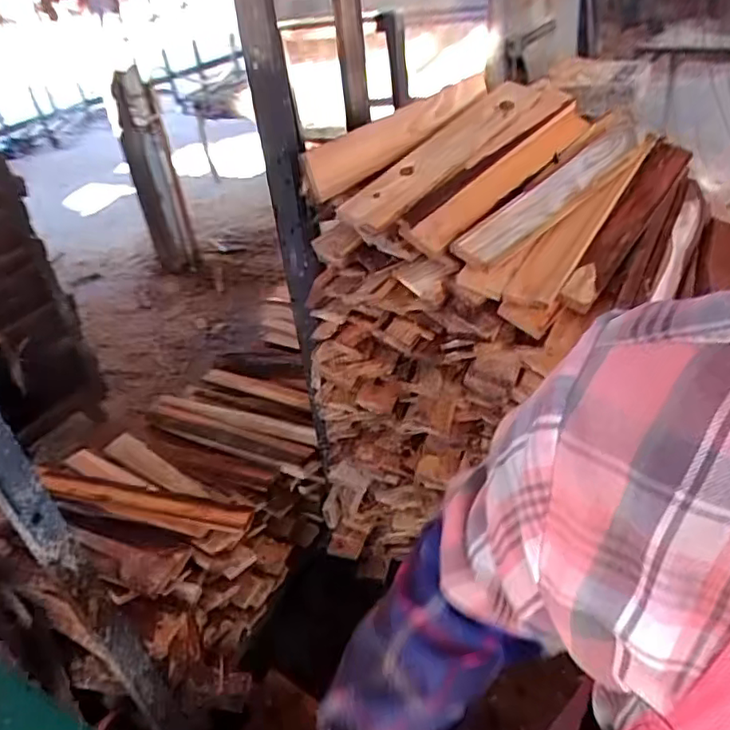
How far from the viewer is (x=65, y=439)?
2.605 metres

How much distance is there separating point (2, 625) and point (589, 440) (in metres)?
1.536

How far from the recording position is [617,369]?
0.232m

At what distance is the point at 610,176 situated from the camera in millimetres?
1093

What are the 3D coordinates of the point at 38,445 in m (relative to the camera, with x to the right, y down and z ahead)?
(-1.363, 0.337, 2.546)

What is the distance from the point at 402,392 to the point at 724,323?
0.955 m

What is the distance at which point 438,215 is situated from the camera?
0.978m

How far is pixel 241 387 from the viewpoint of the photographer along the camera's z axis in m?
1.902

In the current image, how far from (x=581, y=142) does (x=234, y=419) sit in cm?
109.6

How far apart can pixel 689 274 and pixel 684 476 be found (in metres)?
0.929

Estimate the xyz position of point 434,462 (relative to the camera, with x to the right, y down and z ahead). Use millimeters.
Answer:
(134, 188, 1179)

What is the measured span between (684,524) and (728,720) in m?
0.072

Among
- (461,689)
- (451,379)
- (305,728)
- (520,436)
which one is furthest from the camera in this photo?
(305,728)

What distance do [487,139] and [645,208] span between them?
0.304 metres

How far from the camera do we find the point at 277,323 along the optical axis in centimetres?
229.0

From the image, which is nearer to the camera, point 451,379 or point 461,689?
point 461,689

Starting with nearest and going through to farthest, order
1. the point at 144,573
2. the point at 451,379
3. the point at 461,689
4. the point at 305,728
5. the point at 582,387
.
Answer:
the point at 582,387, the point at 461,689, the point at 451,379, the point at 144,573, the point at 305,728

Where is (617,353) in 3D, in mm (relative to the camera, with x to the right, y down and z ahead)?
(97, -4, 235)

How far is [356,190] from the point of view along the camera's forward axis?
3.185 ft

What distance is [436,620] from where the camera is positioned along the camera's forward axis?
418mm

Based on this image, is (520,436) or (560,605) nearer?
(560,605)

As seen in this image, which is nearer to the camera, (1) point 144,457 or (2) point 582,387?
(2) point 582,387

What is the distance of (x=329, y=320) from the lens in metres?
1.169
